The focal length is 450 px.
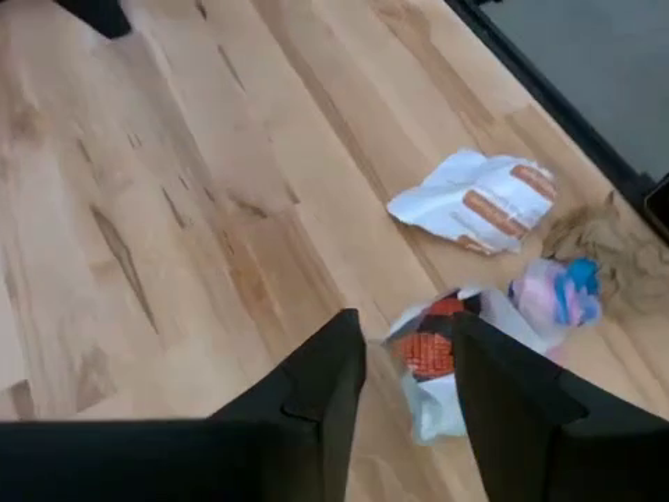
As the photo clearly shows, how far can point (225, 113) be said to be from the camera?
1.071 ft

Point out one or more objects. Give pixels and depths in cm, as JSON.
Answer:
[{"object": "brown paper wad", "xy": [626, 258], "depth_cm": 22.7}, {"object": "white wrapper", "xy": [474, 202], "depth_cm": 25.8}, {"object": "red-and-white scrap", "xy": [431, 354], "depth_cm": 20.9}]

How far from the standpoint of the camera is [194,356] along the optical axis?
0.25 meters

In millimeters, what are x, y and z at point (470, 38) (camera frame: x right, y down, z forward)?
(106, -165, 344)

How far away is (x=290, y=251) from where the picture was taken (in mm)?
277

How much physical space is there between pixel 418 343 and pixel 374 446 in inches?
2.33

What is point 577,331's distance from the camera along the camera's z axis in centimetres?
24.3

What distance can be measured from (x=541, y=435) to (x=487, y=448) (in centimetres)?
2.3

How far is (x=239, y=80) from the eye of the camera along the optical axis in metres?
0.34

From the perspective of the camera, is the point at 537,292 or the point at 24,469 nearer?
the point at 24,469

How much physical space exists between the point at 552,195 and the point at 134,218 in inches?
10.05

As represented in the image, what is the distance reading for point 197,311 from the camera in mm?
265

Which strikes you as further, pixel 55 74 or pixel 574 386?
pixel 55 74

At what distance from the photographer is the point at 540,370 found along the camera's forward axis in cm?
7.1

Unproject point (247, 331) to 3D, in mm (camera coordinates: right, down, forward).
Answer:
(-48, 45, 258)

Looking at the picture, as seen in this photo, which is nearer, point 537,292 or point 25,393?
point 537,292

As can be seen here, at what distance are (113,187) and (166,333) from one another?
11.1 cm

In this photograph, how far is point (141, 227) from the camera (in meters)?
0.29
